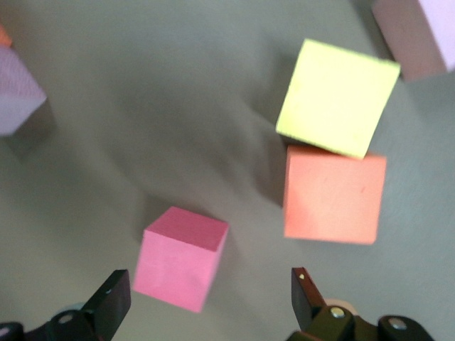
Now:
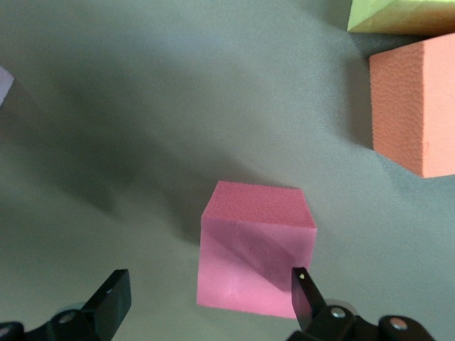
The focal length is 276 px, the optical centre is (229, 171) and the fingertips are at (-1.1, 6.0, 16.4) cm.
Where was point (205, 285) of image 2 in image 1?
[141, 277]
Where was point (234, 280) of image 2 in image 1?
[160, 277]
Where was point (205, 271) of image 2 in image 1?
[142, 267]
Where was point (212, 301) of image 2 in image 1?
[143, 289]
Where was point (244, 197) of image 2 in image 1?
[183, 221]
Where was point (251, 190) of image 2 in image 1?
[190, 218]
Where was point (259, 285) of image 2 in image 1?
[175, 283]
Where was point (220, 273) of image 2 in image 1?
[152, 271]
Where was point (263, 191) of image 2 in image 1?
[199, 220]
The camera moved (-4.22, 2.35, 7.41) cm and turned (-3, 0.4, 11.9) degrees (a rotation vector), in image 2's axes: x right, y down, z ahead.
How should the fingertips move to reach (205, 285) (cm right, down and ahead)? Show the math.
Same point in image 1: (141, 277)
Lens distortion: small
Corrected for the turn = (141, 277) rotated by (3, -0.4, -11.9) degrees = (163, 277)
Shift in x = 163 − 205 = -42 px
Pixels from centre = 163 − 229 = -66 px
Depth = (focal length × move right − pixels from centre × move ahead) ÷ shift = (276 × (-4.22) − (-66) × 7.41) ÷ (-42) = (-1164.72 − (-489.06)) ÷ (-42) = -675.66 ÷ (-42) = 16.1 cm
Right of the camera = (x − centre x) × depth ÷ focal length = (205 − 229) × 16.1 ÷ 276 = -1.4 cm
Down from the camera = (y − centre y) × depth ÷ focal length = (285 − 171) × 16.1 ÷ 276 = 6.7 cm
From the fingertips = (right, down, depth) − fingertips = (-1.4, 6.7, 16.1) − (-1.1, 6.0, 16.4) = (-0.3, 0.7, -0.3) cm
Between the fingers? yes
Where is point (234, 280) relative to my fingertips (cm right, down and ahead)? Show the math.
Same point in image 1: (160, 277)
Lens distortion: small
Corrected for the turn = (160, 277) rotated by (3, -0.4, -11.9) degrees = (181, 273)
Shift in x = 181 − 234 = -53 px
Pixels from centre = 181 − 229 = -48 px
Depth = (focal length × move right − pixels from centre × move ahead) ÷ shift = (276 × (-4.22) − (-48) × 7.41) ÷ (-53) = (-1164.72 − (-355.68)) ÷ (-53) = -809.04 ÷ (-53) = 15.3 cm
Right of the camera = (x − centre x) × depth ÷ focal length = (234 − 229) × 15.3 ÷ 276 = 0.3 cm
Down from the camera = (y − centre y) × depth ÷ focal length = (280 − 171) × 15.3 ÷ 276 = 6.0 cm
From the fingertips = (right, down, depth) − fingertips = (0.3, 6.0, 15.3) − (-1.1, 6.0, 16.4) = (1.4, 0.0, -1.1) cm
Between the fingers? yes
